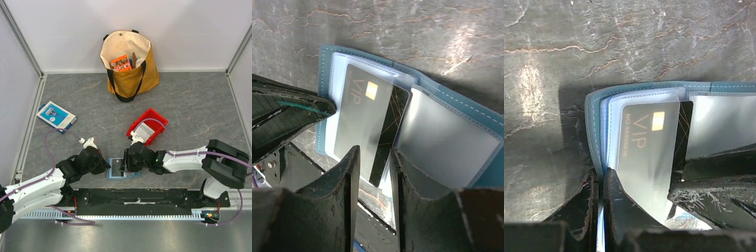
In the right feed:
With respect to the gripper tips, the lateral displacement of the teal card holder at (726,121) is 85 mm right.
Measured along the approach axis, the fingertips are short of the teal card holder at (726,121) by 49 mm.
